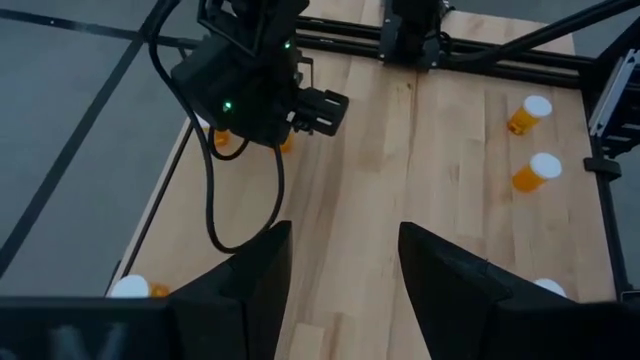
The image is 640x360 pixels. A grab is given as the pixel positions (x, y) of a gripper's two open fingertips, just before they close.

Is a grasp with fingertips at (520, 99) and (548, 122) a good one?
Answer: Yes

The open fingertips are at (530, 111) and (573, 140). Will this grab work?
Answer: No

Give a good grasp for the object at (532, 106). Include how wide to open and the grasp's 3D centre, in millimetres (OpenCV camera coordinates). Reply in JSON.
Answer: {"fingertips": [[513, 105], [543, 126]], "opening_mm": 63, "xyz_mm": [375, -123, 582]}

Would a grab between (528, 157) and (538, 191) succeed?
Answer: Yes

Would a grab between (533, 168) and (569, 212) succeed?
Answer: No

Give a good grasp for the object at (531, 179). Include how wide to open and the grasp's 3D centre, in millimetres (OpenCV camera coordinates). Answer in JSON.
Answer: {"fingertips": [[520, 159], [550, 188]], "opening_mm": 65, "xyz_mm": [354, -16, 534]}

